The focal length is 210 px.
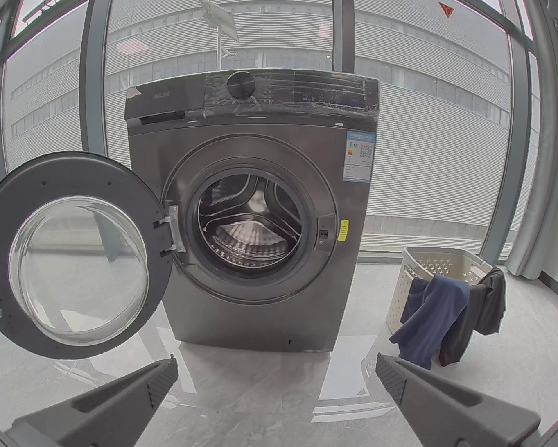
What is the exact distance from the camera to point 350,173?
0.465 m

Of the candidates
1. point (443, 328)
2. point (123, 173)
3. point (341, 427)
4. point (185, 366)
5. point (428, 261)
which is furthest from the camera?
point (428, 261)

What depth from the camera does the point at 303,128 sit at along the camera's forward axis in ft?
1.429

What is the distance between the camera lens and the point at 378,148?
119.8cm

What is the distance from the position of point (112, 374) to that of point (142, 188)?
659 millimetres

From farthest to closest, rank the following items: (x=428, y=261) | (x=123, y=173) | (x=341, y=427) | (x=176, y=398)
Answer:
1. (x=428, y=261)
2. (x=176, y=398)
3. (x=341, y=427)
4. (x=123, y=173)

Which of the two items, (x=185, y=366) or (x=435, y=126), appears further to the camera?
(x=435, y=126)

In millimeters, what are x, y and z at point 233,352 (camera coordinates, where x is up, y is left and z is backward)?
(-457, 164, -665)

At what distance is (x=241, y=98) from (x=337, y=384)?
0.827 meters

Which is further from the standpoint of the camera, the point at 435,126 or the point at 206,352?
the point at 435,126

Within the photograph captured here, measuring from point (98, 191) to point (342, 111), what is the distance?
0.512 m

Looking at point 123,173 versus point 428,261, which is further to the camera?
point 428,261

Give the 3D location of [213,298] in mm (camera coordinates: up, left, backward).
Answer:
(-220, 197, -589)

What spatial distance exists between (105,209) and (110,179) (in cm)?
6.2

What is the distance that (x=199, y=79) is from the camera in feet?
1.325

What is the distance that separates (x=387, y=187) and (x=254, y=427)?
1.388 metres

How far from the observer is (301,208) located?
1.634 feet

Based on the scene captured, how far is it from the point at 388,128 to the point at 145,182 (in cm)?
127.8

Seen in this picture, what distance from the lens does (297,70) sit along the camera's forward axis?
1.315 feet

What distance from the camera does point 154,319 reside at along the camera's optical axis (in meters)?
0.784

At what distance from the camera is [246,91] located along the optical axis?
0.405m

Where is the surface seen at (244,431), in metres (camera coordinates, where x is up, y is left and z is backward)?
(-0.551, 0.090, -0.403)

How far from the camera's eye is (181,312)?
61.6 cm
